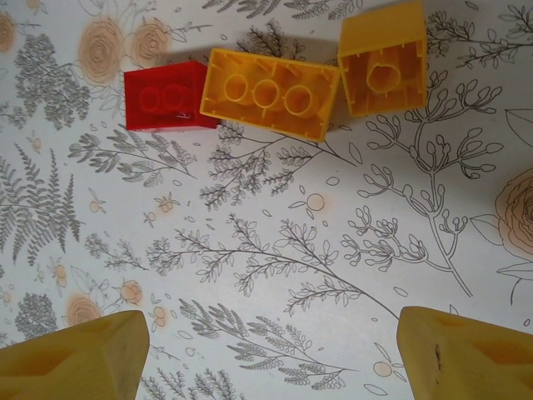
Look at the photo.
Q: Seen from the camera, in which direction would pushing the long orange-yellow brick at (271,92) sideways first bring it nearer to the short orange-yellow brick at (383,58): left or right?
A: Right
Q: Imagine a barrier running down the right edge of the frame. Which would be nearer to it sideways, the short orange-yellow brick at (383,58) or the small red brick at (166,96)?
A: The short orange-yellow brick
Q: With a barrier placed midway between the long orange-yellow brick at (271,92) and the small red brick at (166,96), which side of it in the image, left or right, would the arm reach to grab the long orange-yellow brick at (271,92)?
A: Right
